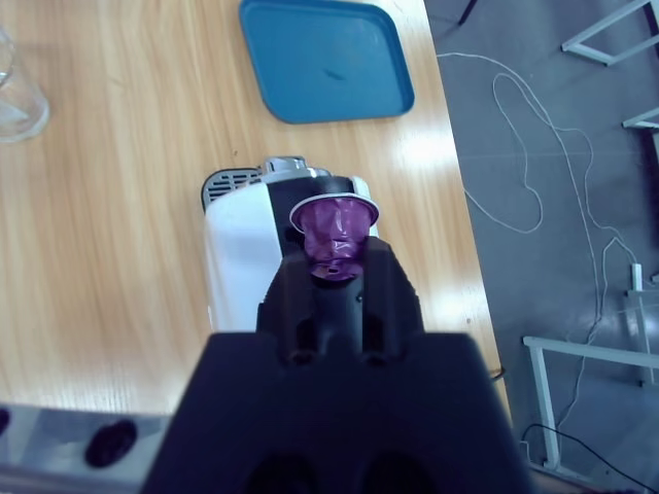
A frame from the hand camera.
Answer this for the image: pixel (367, 124) closer to the camera than pixel (488, 112)?
[A] No [B] Yes
-> [B] Yes
How far off is pixel (497, 129) from whoever took this picture?
[A] 178 cm [B] 74 cm [C] 115 cm [D] 278 cm
-> [A] 178 cm
In this image, which is closer: pixel (334, 24) or pixel (616, 275)?
[A] pixel (616, 275) [B] pixel (334, 24)
-> [B] pixel (334, 24)
How far apart, point to point, are pixel (616, 275) and pixel (497, 129)?
[A] 153 cm [B] 101 cm
-> [A] 153 cm
the depth at pixel (642, 300)?
[A] 232 cm [B] 455 cm
-> [A] 232 cm
